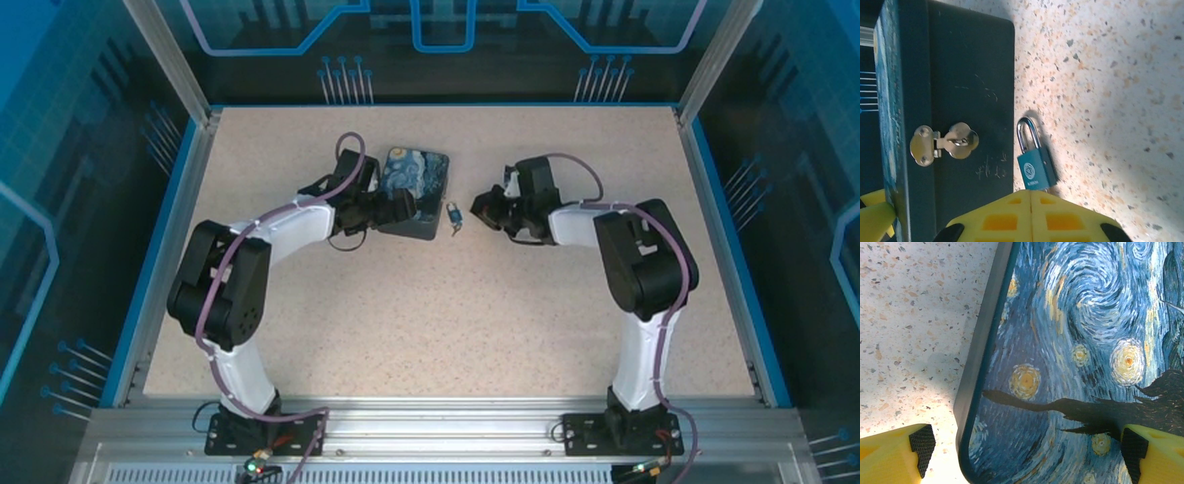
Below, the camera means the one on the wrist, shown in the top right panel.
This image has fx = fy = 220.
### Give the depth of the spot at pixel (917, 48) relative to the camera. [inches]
4.6 inches.

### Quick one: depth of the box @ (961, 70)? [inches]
5.3 inches.

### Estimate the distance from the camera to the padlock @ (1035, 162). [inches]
5.1 inches.

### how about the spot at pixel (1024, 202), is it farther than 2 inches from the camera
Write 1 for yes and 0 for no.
1

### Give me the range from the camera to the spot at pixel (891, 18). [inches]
4.7 inches.

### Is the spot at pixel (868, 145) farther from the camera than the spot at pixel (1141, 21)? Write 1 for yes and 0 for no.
1

